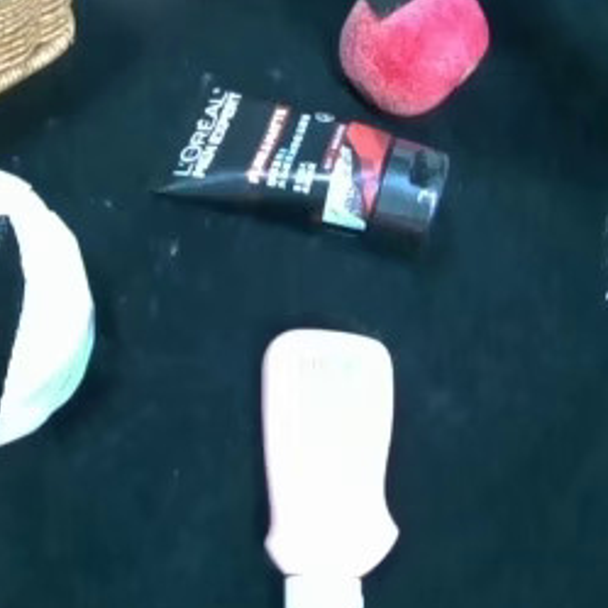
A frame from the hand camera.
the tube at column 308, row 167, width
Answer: 5.3 centimeters
